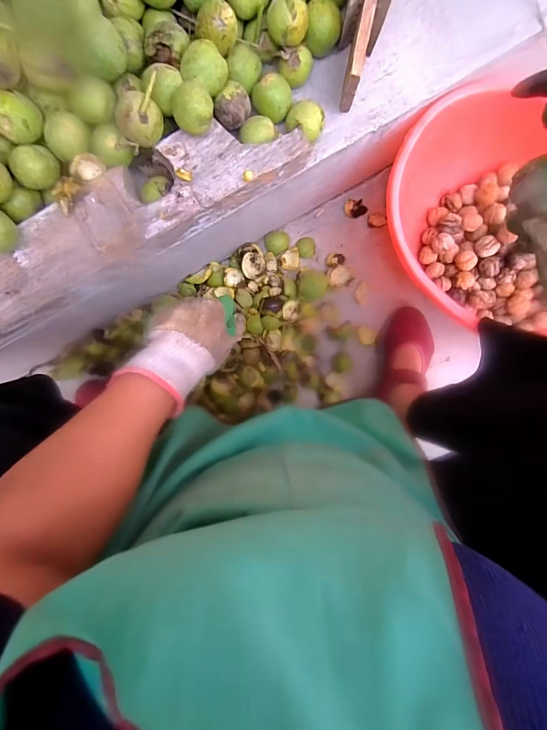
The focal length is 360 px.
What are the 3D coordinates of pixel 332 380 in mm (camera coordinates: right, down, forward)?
(107, 29, 649)

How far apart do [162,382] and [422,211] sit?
55.4 centimetres

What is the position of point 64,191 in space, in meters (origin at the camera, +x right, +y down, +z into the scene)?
(-0.223, -0.185, 0.384)

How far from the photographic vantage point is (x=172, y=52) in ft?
1.198

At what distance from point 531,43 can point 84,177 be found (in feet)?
1.925

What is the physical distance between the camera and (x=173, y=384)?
0.324 meters

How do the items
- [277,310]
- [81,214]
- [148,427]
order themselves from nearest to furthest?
[148,427] → [81,214] → [277,310]

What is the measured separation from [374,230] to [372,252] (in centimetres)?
3.8

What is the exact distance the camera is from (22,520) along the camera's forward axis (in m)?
0.220

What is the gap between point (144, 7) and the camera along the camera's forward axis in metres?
0.386

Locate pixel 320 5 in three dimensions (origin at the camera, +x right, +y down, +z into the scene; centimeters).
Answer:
(5.1, -39.0, 39.1)

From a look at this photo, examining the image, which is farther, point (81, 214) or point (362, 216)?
point (362, 216)

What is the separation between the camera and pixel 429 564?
0.157 m

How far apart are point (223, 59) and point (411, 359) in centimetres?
46.9

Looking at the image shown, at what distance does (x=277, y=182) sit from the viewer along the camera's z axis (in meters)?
0.450

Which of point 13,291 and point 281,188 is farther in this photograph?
point 281,188

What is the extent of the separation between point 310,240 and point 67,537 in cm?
56.7

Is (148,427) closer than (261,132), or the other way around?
(148,427)

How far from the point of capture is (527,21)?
1.457 feet

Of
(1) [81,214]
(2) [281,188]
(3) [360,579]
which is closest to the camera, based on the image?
(3) [360,579]

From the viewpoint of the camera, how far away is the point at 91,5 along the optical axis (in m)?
0.366

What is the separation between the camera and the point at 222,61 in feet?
1.210
